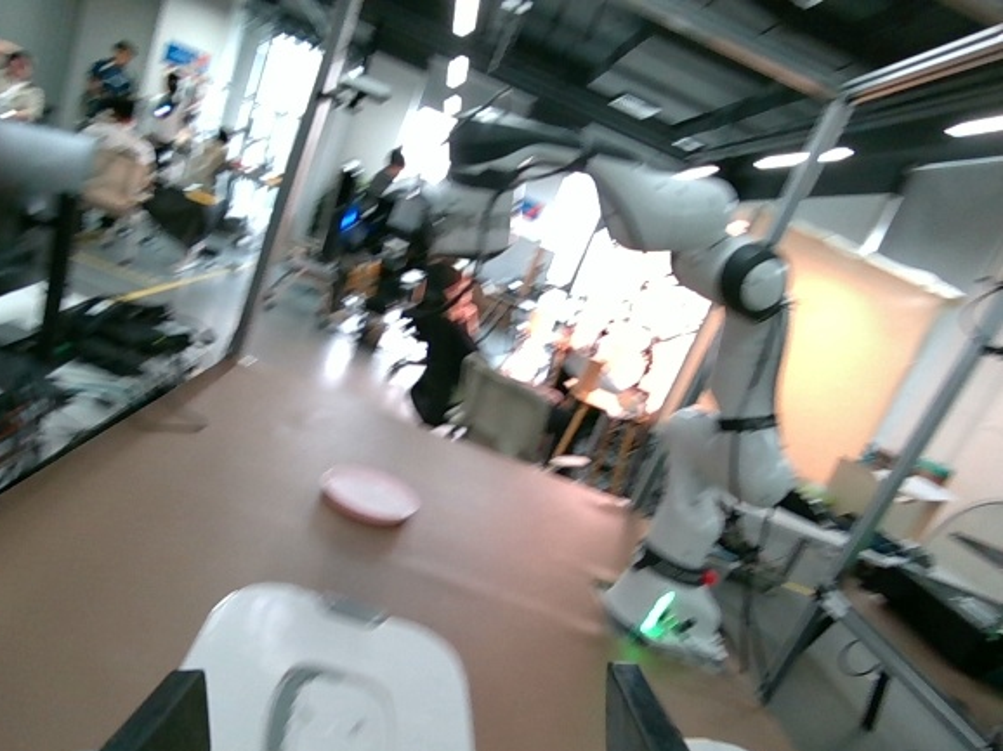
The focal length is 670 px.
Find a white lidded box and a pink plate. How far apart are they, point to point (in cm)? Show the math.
White lidded box: pixel (335, 713), depth ≈ 52.0 cm
Pink plate: pixel (368, 496), depth ≈ 124.3 cm
Difference in the image plane ≈ 11.1 cm
Depth difference = 124.3 - 52.0 = 72.3 cm
Total distance = √(difference in the image plane² + depth difference²) = √(11.1² + 72.3²) = 73.1 cm
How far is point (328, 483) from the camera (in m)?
1.23
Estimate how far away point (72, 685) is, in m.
0.63
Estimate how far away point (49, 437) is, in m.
1.04
